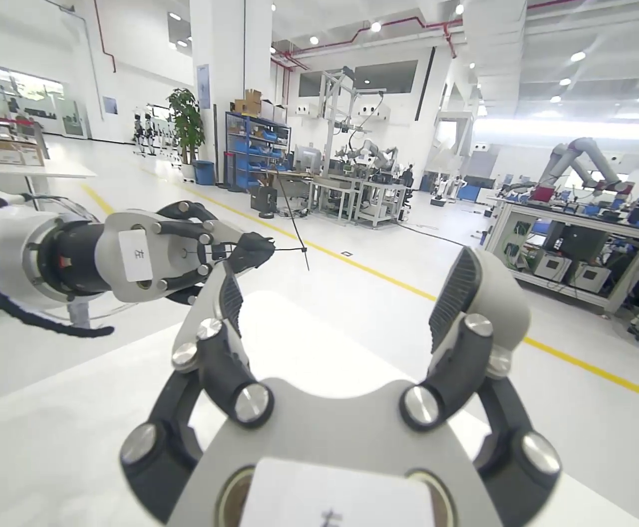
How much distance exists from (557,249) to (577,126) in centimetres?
587.4

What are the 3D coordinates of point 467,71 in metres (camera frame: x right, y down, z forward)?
(3.849, -5.279, 6.687)

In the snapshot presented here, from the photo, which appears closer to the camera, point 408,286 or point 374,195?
point 408,286

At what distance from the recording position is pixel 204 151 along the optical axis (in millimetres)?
5263

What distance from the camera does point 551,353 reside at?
1649mm

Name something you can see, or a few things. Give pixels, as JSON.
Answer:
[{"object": "table", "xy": [76, 424]}]

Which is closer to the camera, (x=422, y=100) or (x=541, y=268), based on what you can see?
(x=541, y=268)

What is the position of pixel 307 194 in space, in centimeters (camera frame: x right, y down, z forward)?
(-66.9, -112.3, 478.5)

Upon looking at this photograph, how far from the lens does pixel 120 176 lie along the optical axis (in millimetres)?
4253

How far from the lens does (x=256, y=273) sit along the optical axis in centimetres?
207.1

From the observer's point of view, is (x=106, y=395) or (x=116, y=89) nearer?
(x=106, y=395)

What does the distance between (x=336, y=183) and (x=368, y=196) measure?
28.04 inches

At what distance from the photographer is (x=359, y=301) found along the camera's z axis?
1.920 meters

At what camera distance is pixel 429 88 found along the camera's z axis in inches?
258.19

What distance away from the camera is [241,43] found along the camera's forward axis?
4.661 metres

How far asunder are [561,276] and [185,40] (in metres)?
10.448

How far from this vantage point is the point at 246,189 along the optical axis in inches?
200.96

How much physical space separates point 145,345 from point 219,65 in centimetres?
595.7
